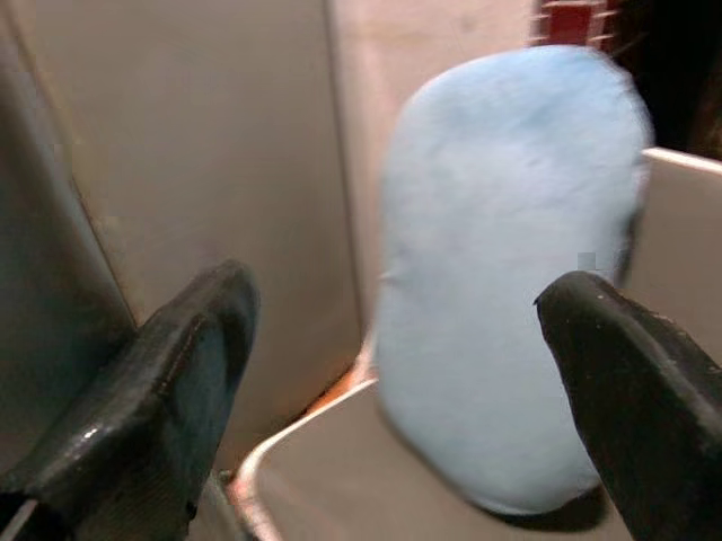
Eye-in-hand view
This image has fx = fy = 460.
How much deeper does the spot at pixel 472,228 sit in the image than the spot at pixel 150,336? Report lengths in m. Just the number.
0.351
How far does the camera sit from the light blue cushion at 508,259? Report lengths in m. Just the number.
0.390
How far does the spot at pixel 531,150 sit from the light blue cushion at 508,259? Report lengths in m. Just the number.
0.094
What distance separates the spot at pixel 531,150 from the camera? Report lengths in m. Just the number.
0.379
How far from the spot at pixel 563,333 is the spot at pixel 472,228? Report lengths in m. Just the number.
0.335
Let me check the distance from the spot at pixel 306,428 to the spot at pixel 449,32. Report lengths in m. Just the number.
0.531
